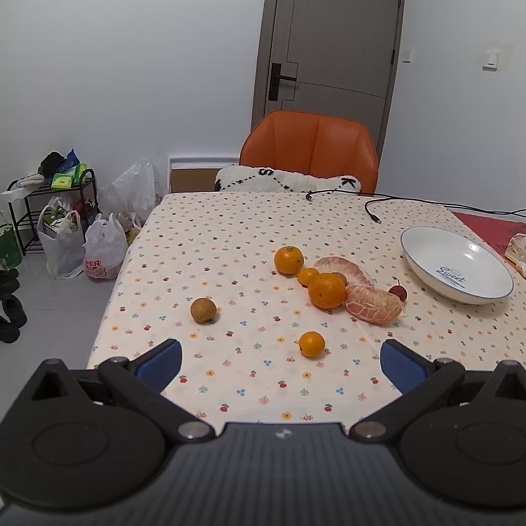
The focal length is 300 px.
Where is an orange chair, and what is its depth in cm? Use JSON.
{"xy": [310, 152], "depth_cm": 102.8}
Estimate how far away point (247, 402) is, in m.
0.239
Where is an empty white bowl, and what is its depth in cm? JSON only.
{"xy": [492, 279], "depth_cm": 42.1}
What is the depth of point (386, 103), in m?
1.691
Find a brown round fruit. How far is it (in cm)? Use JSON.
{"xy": [204, 310], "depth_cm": 30.3}
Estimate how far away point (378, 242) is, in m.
0.512
